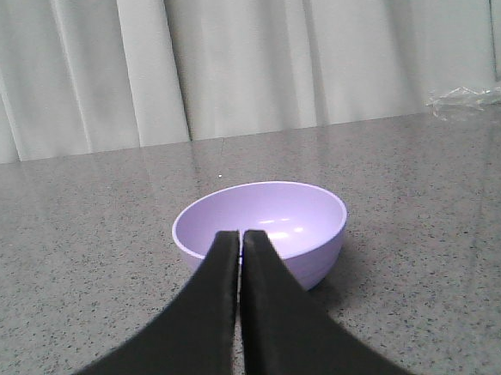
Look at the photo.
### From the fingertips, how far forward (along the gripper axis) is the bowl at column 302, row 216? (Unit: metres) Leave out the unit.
0.224

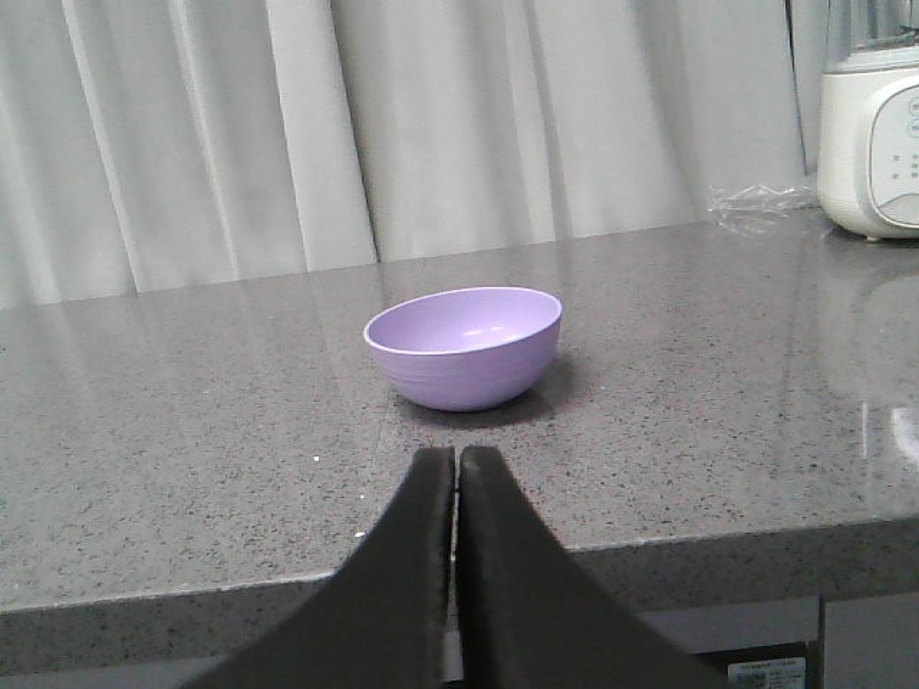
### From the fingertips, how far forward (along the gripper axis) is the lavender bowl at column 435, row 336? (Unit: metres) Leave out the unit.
0.388

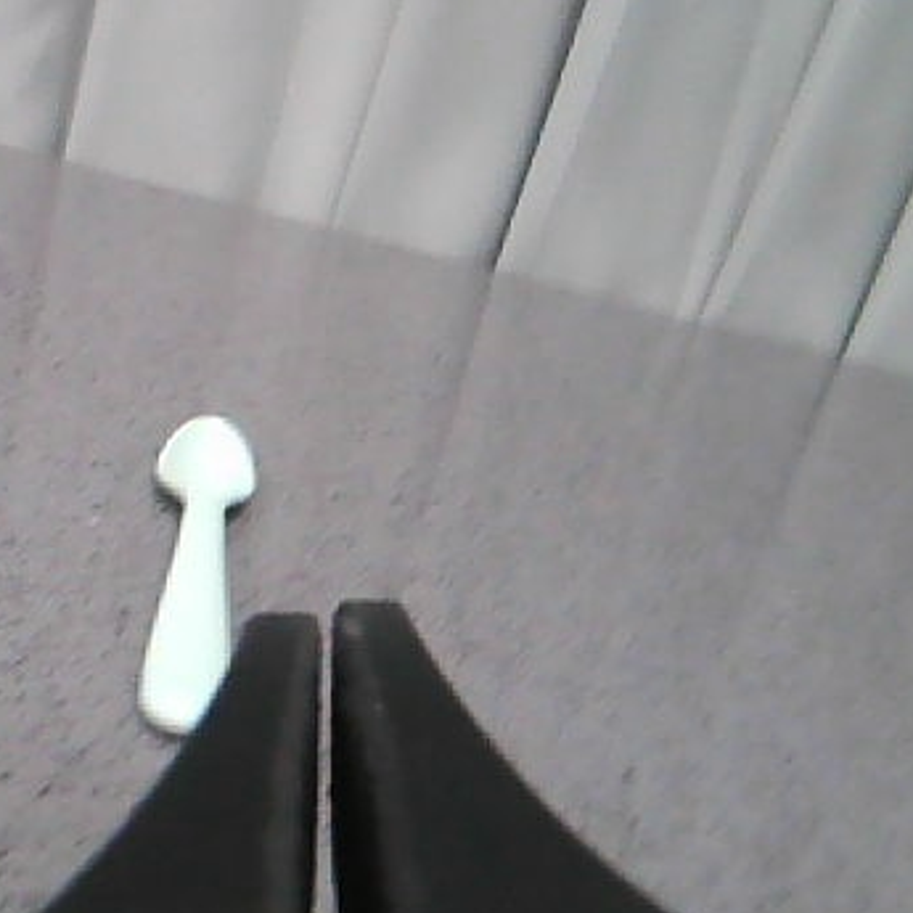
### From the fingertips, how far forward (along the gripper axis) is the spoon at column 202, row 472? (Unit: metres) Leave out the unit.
0.281

